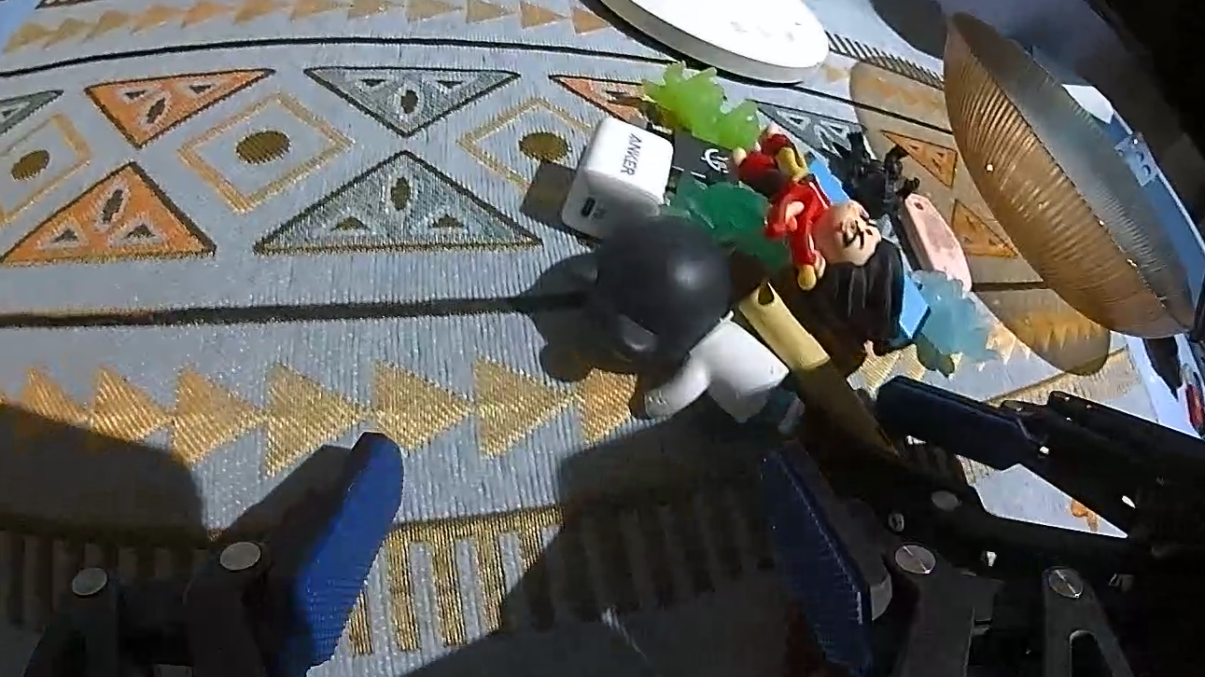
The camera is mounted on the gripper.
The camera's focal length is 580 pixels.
### The amber ribbed bowl at [1055, 182] sits toward which compass direction, east or west, if this photo was taken with the camera level and looking south?
West.

### If this image were split down the middle into two tiles, which tile would hold the part of the amber ribbed bowl at [1055, 182], right or left?
Right.

